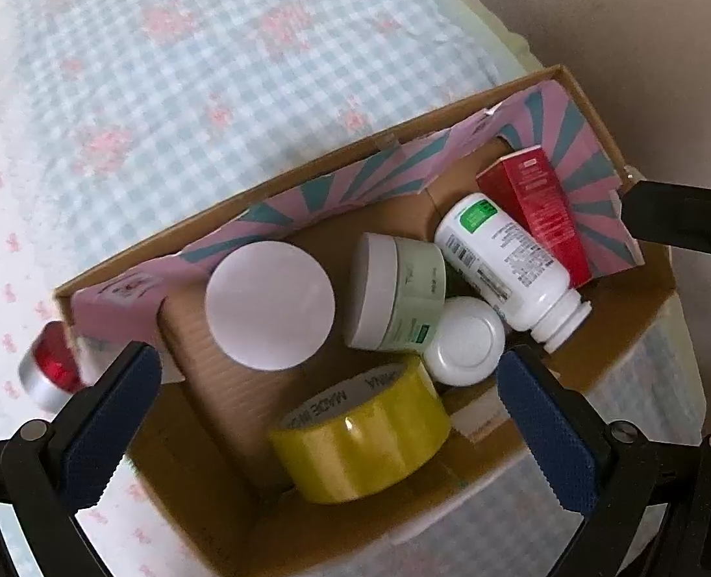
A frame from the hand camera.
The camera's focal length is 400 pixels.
| more distant: point (x=561, y=88) or point (x=298, y=52) | Point (x=298, y=52) |
| point-to-point distance point (x=615, y=348)–point (x=248, y=309) | 201mm |
| further back: point (x=580, y=77) or point (x=31, y=390) | Point (x=580, y=77) |
| depth to point (x=271, y=328) | 193mm |
